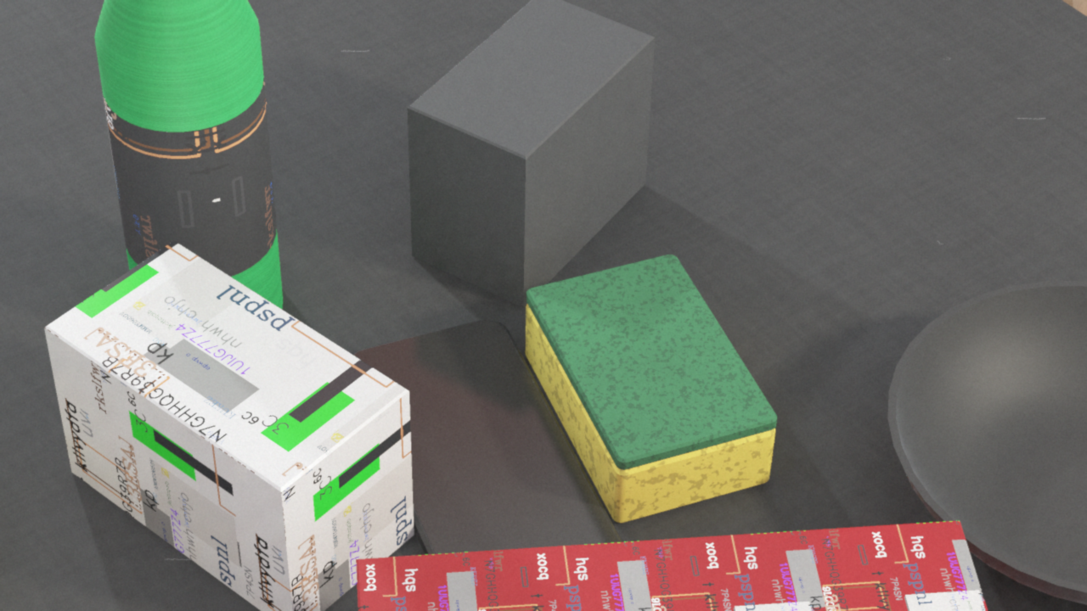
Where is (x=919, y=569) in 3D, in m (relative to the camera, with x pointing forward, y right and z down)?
(0.724, 0.123, 0.087)

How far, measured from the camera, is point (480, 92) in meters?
0.881

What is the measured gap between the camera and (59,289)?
91.1 cm

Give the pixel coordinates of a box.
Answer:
(529, 147)

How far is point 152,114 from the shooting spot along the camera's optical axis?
31.51 inches

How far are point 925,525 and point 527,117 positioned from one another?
24.0 centimetres

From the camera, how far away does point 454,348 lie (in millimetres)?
878

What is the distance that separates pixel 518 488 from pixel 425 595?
11.8 cm

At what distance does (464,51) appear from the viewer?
3.395 feet

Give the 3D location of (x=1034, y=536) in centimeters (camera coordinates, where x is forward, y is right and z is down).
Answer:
(81.7, 18.2, 8.6)

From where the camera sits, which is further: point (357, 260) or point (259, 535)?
point (357, 260)

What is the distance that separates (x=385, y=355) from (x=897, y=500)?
20.7cm

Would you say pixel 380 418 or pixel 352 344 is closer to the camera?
pixel 380 418

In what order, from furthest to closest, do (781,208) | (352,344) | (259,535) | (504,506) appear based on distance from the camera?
(781,208)
(352,344)
(504,506)
(259,535)

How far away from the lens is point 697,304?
33.80 inches

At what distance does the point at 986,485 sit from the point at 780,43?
289 mm

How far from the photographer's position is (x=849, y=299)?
3.001 ft

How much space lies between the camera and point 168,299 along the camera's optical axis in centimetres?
79.4
